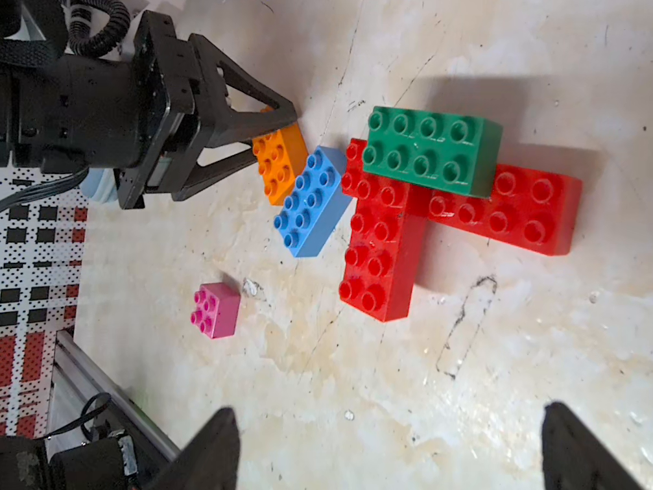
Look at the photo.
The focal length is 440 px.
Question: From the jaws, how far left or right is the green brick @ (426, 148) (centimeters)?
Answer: Roughly 2.0 centimeters to the right.

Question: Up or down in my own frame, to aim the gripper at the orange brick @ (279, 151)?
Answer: In the end effector's frame, pointing straight at the orange brick @ (279, 151) requires the gripper to move down.

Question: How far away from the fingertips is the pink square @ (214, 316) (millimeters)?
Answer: The pink square @ (214, 316) is 280 millimeters away.

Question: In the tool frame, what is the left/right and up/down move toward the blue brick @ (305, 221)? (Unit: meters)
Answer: In the end effector's frame, pointing the fingers straight at the blue brick @ (305, 221) calls for a shift of 0.049 meters to the left and 0.051 meters down.

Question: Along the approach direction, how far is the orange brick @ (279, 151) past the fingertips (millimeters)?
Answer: Estimated 222 millimeters.

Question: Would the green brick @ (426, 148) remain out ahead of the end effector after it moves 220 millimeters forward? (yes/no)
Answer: No

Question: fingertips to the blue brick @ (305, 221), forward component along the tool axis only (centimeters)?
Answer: I'd say 17.4 centimeters.

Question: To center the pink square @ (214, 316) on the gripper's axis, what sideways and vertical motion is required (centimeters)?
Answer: The alignment correction needed for the pink square @ (214, 316) in gripper coordinates is 13.1 centimeters to the left and 14.6 centimeters down.

